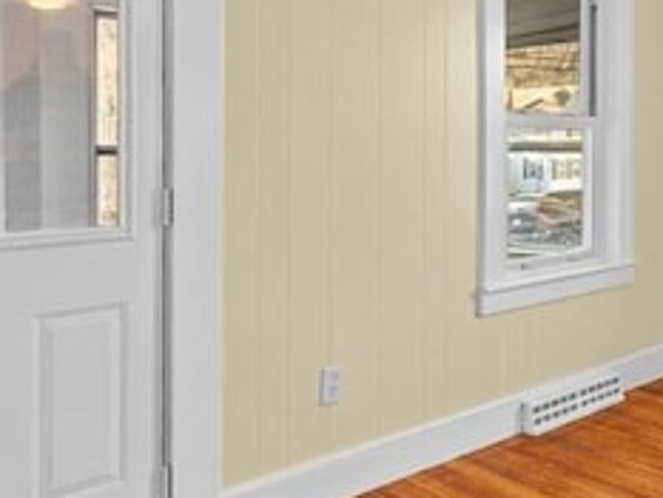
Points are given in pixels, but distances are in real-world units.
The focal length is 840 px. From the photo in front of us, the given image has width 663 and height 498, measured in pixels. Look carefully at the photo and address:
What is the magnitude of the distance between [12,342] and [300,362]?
0.84 m

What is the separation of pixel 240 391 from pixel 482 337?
1063 millimetres

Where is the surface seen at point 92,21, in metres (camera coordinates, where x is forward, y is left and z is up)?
(2.46, 0.62, 0.63)

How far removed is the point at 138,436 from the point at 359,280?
83cm

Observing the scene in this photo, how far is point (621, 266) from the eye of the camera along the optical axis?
3890mm

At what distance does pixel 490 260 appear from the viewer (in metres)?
3.39

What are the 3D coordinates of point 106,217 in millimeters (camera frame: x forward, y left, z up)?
(2539, 582, 103)

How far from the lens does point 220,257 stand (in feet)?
8.81

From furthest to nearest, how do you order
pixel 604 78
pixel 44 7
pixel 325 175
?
pixel 604 78
pixel 325 175
pixel 44 7

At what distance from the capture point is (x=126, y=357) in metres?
2.60

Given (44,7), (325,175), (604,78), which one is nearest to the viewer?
(44,7)

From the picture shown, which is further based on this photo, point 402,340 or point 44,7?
point 402,340

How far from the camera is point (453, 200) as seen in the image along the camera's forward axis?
3.27 m

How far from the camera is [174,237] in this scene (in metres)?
2.60

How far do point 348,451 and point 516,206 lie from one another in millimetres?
1290

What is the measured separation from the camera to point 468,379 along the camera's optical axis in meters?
3.38

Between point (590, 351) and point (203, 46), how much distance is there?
227 cm

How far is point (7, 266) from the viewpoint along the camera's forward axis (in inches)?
94.9

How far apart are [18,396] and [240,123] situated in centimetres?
92

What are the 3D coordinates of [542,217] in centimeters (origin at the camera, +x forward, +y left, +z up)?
(379, -97, 14)

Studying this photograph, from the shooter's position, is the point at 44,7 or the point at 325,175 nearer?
the point at 44,7

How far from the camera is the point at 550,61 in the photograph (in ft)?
12.1
